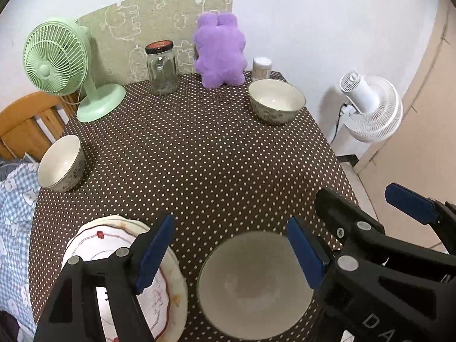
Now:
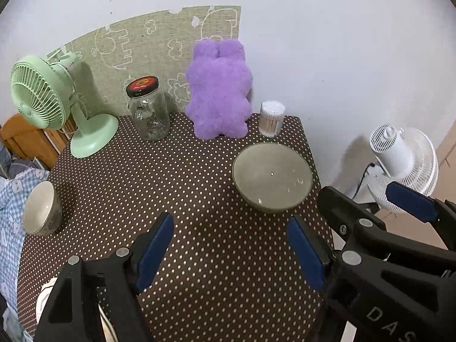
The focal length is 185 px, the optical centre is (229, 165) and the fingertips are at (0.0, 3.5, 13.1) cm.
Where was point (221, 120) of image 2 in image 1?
[226, 70]
